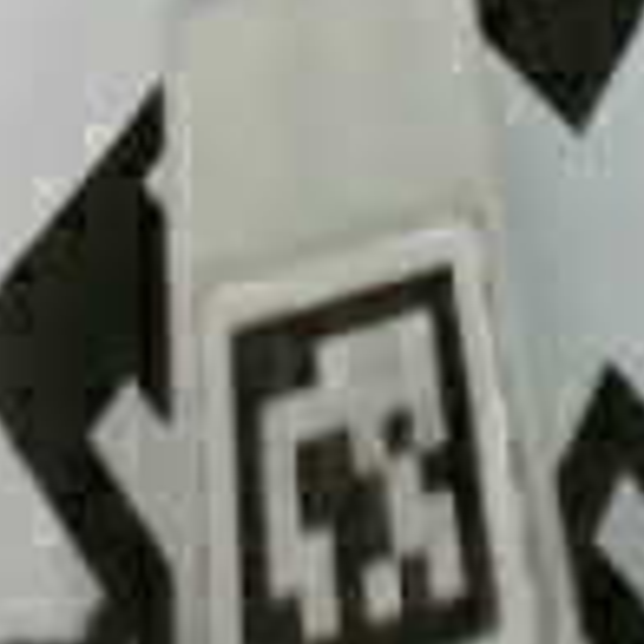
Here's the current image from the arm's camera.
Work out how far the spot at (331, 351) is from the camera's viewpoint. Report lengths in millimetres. 89
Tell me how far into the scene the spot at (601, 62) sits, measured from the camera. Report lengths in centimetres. 13.4
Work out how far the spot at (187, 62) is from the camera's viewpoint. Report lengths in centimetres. 10.2
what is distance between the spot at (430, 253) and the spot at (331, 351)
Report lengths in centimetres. 1.0
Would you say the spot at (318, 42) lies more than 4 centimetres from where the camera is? yes
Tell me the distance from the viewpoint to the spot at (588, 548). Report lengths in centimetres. 11.2
